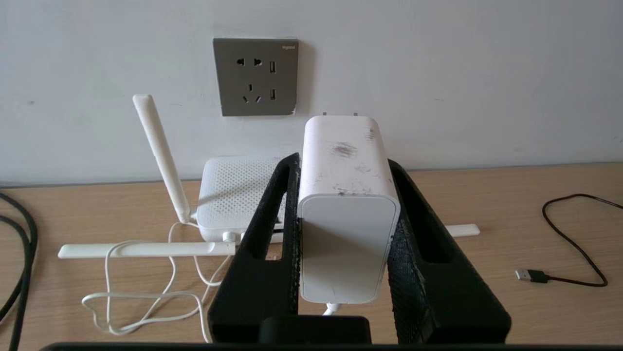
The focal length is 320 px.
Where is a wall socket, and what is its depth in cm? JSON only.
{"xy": [256, 76], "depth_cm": 33.6}
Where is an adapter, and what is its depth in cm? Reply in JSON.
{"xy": [346, 204], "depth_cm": 9.2}
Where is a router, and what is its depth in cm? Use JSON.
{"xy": [233, 195], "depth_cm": 36.4}
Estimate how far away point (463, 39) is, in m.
0.343
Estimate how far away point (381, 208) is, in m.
0.093
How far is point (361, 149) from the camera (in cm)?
10.8
